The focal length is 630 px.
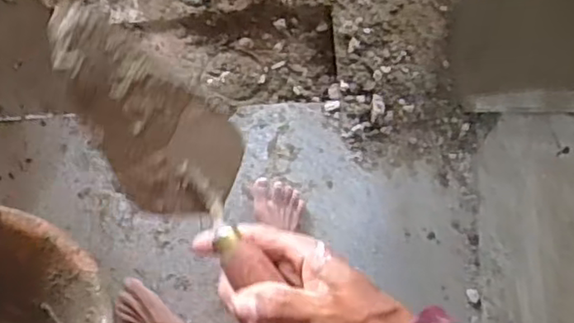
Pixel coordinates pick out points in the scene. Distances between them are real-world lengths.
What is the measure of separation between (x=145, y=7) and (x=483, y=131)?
0.661m

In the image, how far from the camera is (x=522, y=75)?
91.0 cm

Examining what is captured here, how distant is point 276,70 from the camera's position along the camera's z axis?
4.000 feet

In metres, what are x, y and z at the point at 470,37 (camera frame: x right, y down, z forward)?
(0.295, -0.204, 1.084)

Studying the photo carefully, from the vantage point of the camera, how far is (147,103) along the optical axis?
0.433m

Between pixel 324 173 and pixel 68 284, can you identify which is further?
pixel 324 173

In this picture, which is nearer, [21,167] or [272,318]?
[272,318]

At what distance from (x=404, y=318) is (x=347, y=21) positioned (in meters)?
0.844

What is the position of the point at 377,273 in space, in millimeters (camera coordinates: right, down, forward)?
(166, 210, 1228)

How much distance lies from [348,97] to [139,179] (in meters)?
0.792

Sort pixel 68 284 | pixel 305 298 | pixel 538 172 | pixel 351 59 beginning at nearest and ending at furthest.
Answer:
pixel 305 298, pixel 68 284, pixel 538 172, pixel 351 59

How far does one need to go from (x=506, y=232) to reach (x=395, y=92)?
0.305m

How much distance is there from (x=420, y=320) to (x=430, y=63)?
85.3 cm

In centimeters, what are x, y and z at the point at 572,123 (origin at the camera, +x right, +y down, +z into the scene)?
(35.1, -4.8, 84.8)

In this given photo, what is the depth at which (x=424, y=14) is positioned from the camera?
116.5cm

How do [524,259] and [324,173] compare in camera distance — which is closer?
[524,259]

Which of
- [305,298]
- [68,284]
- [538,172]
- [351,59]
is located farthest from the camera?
[351,59]

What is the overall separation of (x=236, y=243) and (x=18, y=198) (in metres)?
0.952

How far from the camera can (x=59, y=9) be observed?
15.90 inches

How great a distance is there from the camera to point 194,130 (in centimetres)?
44.3

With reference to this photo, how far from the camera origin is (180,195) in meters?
0.450

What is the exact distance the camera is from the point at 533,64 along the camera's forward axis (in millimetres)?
874

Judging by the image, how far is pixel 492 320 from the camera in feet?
3.906
